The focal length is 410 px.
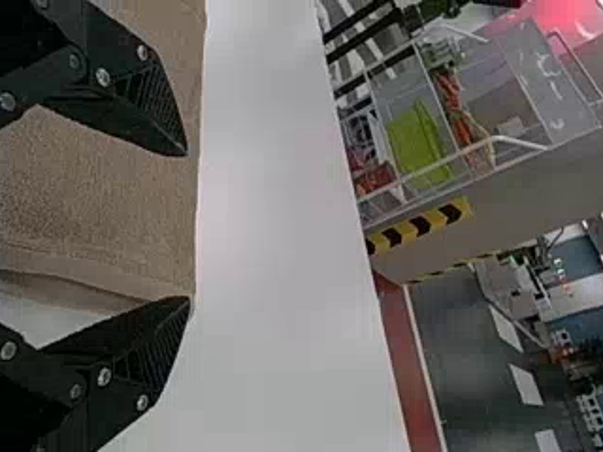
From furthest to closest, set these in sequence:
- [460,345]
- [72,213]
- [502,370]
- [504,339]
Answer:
[504,339] → [502,370] → [460,345] → [72,213]

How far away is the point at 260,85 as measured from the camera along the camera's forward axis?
609 mm

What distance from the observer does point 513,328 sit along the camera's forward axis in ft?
23.707

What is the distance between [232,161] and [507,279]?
7435 millimetres

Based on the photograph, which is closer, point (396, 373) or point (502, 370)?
point (396, 373)

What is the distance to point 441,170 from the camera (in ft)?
5.754

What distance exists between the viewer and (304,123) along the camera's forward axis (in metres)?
0.686

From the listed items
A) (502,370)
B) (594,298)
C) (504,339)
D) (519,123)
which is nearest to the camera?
(519,123)

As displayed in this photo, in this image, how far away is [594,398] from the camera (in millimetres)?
9823

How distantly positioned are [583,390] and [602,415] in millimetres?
657

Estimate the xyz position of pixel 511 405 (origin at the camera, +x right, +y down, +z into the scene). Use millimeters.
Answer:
(2635, 2258, 4890)

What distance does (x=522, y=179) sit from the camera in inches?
82.48

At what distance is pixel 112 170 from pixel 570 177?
2402mm

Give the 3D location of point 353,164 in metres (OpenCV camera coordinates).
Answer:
(0.254, -0.296, 1.959)

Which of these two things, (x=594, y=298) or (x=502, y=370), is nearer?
(x=502, y=370)

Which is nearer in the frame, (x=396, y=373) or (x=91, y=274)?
(x=91, y=274)

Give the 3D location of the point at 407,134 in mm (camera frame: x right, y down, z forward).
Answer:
(488, -418, 1828)

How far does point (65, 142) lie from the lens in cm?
30.0

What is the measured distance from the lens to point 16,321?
0.782 ft

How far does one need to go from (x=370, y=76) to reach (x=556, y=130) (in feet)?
3.272

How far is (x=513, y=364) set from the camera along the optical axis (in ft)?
19.638

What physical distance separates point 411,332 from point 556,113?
2010 mm

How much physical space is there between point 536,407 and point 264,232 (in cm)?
731.3
